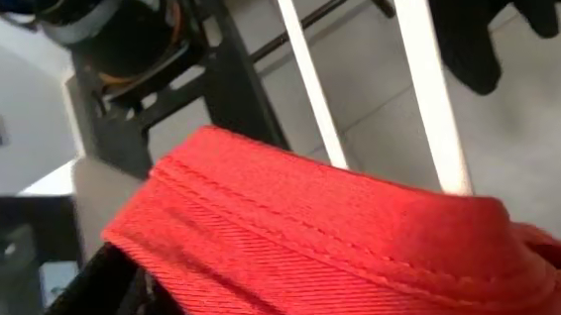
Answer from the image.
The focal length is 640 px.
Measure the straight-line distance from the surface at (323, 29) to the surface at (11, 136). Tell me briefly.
~2.5 feet
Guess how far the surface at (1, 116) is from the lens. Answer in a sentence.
That's 5.3 feet.
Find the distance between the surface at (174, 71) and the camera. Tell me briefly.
Approximately 1.9 feet.
